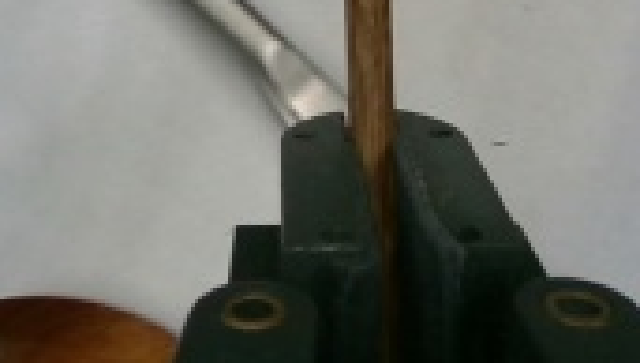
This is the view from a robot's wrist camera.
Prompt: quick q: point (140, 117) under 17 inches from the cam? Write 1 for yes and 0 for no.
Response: 1

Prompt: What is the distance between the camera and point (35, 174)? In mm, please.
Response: 196 millimeters

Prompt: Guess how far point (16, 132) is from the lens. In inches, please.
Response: 7.8 inches

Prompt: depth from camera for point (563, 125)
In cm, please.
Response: 21.0 centimeters

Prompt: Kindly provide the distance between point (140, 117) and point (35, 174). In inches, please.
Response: 1.1 inches

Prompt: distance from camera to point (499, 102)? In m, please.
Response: 0.210 meters

